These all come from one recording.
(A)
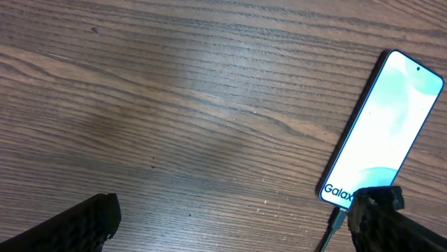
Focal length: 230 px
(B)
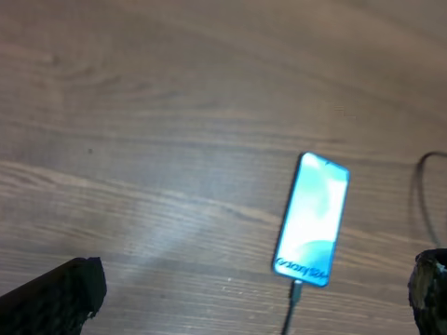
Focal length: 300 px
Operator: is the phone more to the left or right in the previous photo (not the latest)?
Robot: right
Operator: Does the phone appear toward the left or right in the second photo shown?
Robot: right
